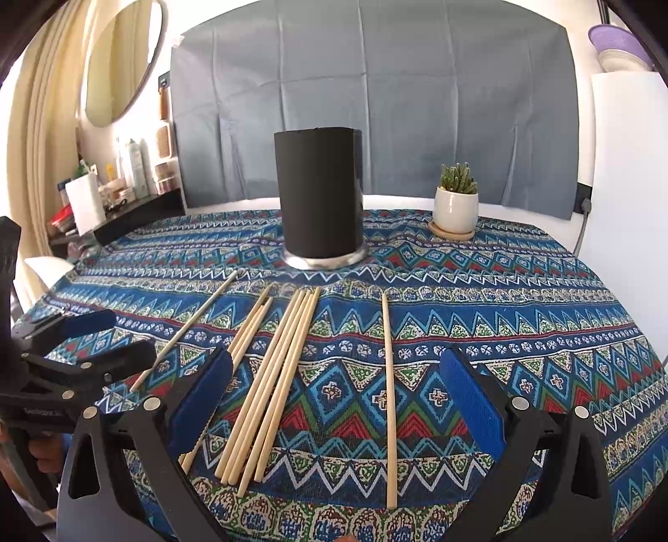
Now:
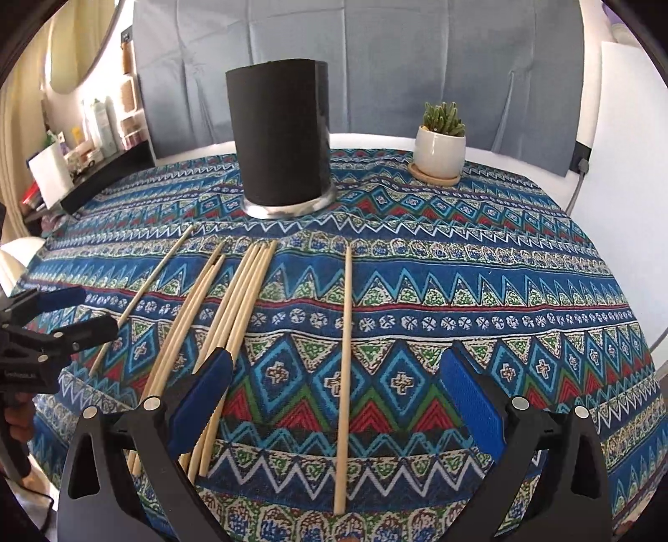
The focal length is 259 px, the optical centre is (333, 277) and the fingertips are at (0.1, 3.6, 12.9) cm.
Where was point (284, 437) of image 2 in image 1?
[338, 445]
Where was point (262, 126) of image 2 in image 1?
[306, 187]
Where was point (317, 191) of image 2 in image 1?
[353, 247]
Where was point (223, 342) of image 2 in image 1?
[278, 368]
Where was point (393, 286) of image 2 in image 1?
[424, 323]
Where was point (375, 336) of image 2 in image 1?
[412, 362]
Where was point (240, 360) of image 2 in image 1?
[295, 383]
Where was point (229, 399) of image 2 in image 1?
[286, 413]
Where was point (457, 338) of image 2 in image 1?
[481, 361]
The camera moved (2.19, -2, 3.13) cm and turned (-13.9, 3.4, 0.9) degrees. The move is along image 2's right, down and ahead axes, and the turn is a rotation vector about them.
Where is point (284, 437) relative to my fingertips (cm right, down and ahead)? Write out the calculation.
In image 1: (338, 445)
Lens distortion: noticeable, but triangulation still works here
Without the rotation = (338, 445) rotated by (13.9, -3.4, -0.9) degrees = (325, 367)
Shift in y = 367 - 437 = -70 px
Pixels from centre = 367 - 277 = 90 px
Depth = (focal length * move down - pixels from centre * move ahead) / shift = (259 * (-2) - 90 * 3.13) / (-70) = (-518 - 281.7) / (-70) = -799.7 / (-70) = 11.4 cm
Right of the camera: about -2.6 cm
Down from the camera: about 8.3 cm
From the fingertips = (right, down, depth) - fingertips = (-2.6, 8.3, 11.4) - (0.1, 3.6, 12.9) = (-2.7, 4.7, -1.5) cm
Between the fingers? no
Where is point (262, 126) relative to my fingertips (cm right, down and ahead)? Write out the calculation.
In image 1: (306, 187)
Lens distortion: too large to triangulate
Estimated depth: about 20.4 cm
Right of the camera: about -6.6 cm
Down from the camera: about -14.0 cm
From the fingertips = (right, down, depth) - fingertips = (-6.6, -14.0, 20.4) - (0.1, 3.6, 12.9) = (-6.7, -17.6, 7.5) cm
Between the fingers? no
